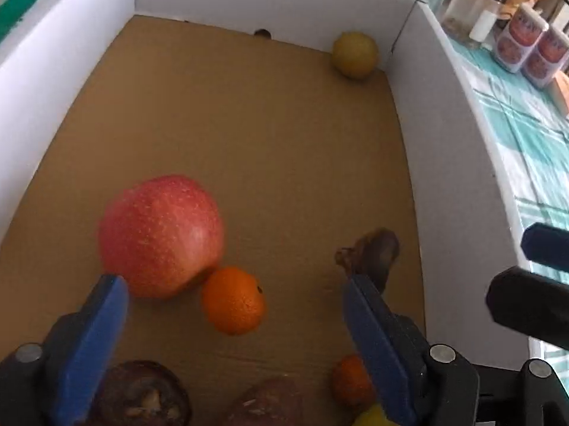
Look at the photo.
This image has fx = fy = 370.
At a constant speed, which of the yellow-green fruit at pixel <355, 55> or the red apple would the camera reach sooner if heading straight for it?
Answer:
The red apple.
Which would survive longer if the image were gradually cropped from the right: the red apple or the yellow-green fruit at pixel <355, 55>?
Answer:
The red apple.
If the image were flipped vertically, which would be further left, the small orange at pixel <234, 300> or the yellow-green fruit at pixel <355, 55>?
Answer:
The small orange.
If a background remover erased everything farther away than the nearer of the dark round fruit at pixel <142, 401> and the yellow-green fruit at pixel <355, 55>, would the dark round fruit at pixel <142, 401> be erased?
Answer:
No.
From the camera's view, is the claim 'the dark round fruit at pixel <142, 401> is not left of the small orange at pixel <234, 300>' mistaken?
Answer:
Yes.
